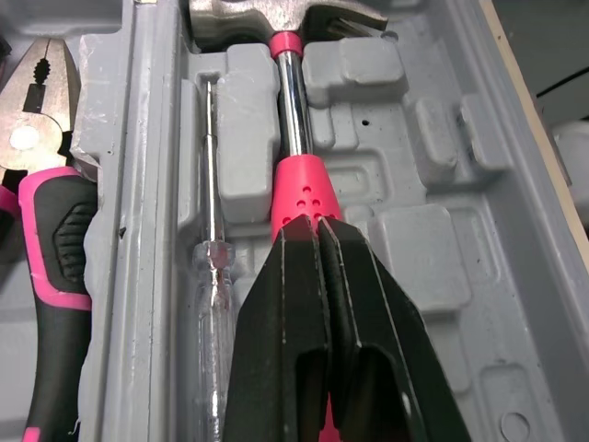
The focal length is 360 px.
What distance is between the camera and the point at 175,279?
9.7cm

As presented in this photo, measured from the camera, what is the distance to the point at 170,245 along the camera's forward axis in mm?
99

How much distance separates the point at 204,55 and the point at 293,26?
0.113 feet

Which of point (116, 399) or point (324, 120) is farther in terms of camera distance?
point (324, 120)

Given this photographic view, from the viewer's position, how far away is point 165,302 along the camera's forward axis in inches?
3.66

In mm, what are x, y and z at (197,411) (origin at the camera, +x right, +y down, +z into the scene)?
(-26, 50, 94)

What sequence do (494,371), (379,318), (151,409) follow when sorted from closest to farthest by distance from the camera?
(379,318), (151,409), (494,371)

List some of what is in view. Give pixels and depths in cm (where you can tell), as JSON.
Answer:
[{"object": "hammer", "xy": [293, 120], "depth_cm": 12.1}, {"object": "clear tester", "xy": [213, 267]}, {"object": "pliers", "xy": [46, 212], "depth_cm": 10.1}]

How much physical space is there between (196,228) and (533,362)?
109 mm

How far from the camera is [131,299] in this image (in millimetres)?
93

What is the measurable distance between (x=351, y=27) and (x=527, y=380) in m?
0.137

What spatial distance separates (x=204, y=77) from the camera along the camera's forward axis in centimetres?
13.0

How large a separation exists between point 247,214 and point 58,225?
0.176 feet

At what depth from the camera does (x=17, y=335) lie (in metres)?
0.103

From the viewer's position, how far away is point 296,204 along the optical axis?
10.7 centimetres

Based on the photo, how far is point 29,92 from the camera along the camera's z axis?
0.119 metres

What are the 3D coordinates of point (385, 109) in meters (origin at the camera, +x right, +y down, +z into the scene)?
(0.033, -0.041, 0.133)

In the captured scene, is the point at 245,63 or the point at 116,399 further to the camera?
the point at 245,63
